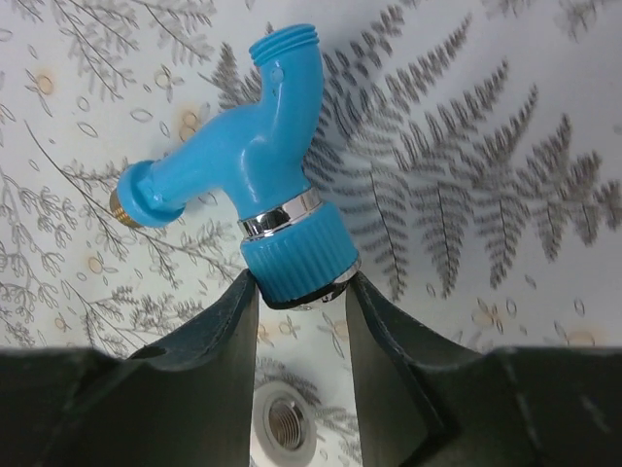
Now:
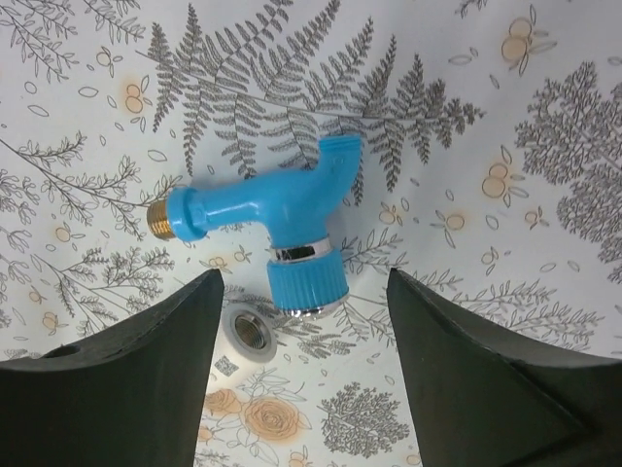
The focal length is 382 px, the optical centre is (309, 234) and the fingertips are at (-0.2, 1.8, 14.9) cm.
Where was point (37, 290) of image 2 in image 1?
[63, 317]
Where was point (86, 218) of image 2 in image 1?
[121, 252]
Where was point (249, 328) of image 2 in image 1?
[286, 418]
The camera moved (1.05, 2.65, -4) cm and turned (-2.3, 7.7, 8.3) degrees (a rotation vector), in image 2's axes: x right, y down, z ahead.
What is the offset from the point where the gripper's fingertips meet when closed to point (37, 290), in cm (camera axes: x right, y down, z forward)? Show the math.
Same point in image 1: (63, 317)
Lens distortion: small
Corrected for the turn = (63, 317) rotated by (2.3, -7.7, -8.3) degrees = (2, 350)
Disparity in y = 350 - 290 = 60 px
Pixels from centre = 350 - 234 = 116 px
Depth = (focal length * move down - pixels from centre * move ahead) / disparity = (382 * 2.65 - 116 * (-4)) / 60 = (1012.3 - (-464)) / 60 = 1476.3 / 60 = 24.6 cm
Right of the camera: about -17.8 cm
Down from the camera: about 3.6 cm
From the fingertips = (right, down, depth) - fingertips = (-17.8, 3.6, 24.6) - (-0.2, 1.8, 14.9) = (-17.6, 1.8, 9.7) cm
Between the fingers? no
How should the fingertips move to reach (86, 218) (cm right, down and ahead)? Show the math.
Same point in image 1: (121, 252)
Lens distortion: small
Corrected for the turn = (121, 252) rotated by (2.3, -7.7, -8.3) degrees = (57, 270)
Disparity in y = 270 - 218 = 52 px
Pixels from centre = 270 - 234 = 36 px
Depth = (focal length * move down - pixels from centre * move ahead) / disparity = (382 * 2.65 - 36 * (-4)) / 52 = (1012.3 - (-144)) / 52 = 1156.3 / 52 = 22.2 cm
Right of the camera: about -13.2 cm
Down from the camera: about -1.0 cm
From the fingertips = (right, down, depth) - fingertips = (-13.2, -1.0, 22.2) - (-0.2, 1.8, 14.9) = (-13.0, -2.8, 7.3) cm
Between the fingers? no
